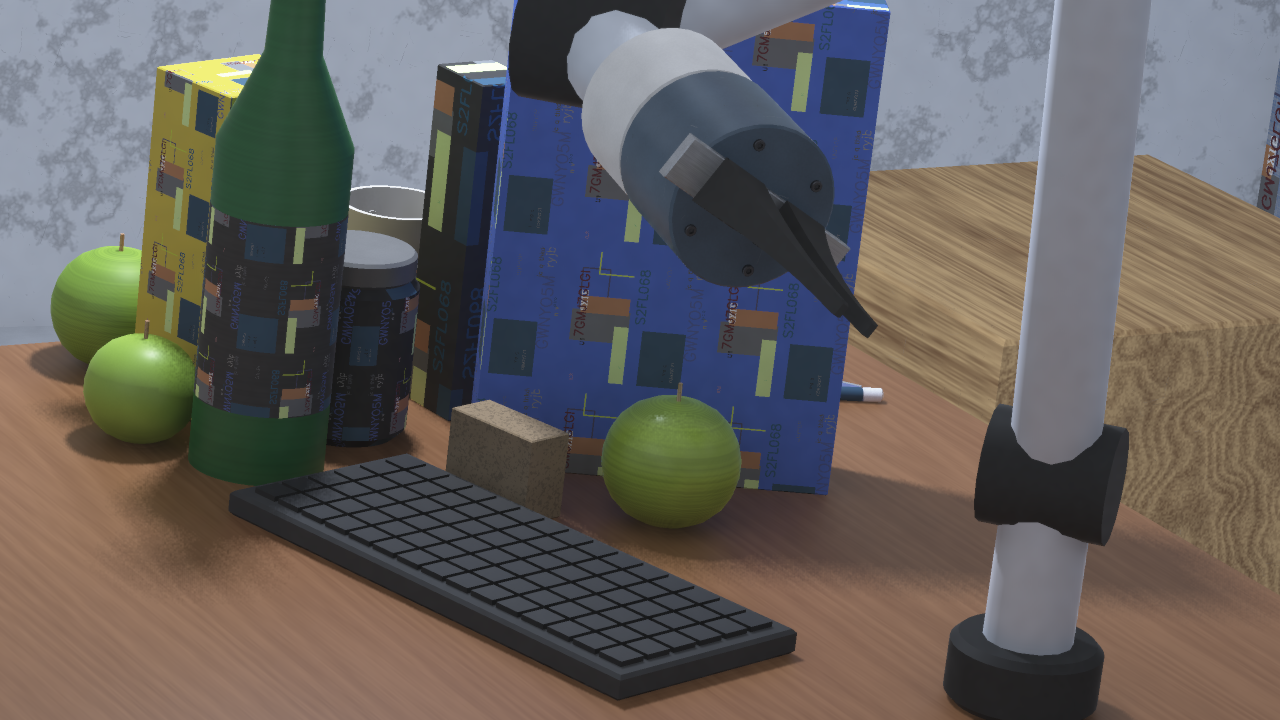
<question>Is pixel (21,219) nearer than 10 m to the camera or not? Yes or no?</question>
<answer>Yes</answer>
<question>2.1 m — is the box at (509,455) closer than that to the camera? Yes or no?</question>
<answer>No</answer>
<question>i need the depth for the keyboard at (514,575)
Roughly is fine.</question>
<answer>2.6 m</answer>
<question>depth check: pixel (705,533) beyond pixel (139,207)? Yes or no?</question>
<answer>No</answer>
<question>Find the real distance, not the image one, between pixel (474,475) and pixel (21,219). Roughly is fine.</question>
<answer>3.1 m</answer>
<question>Taking depth into account, what's the distance between pixel (139,207) and pixel (358,299)? Roughly is fine.</question>
<answer>3.1 m</answer>
